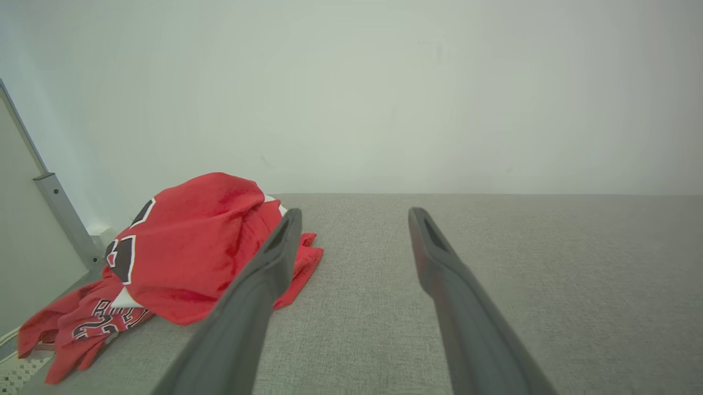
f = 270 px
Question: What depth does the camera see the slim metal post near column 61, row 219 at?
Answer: 64.5 cm

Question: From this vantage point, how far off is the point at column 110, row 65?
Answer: 60.1 cm

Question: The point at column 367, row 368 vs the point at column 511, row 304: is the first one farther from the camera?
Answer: no

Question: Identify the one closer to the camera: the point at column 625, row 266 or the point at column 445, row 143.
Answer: the point at column 625, row 266

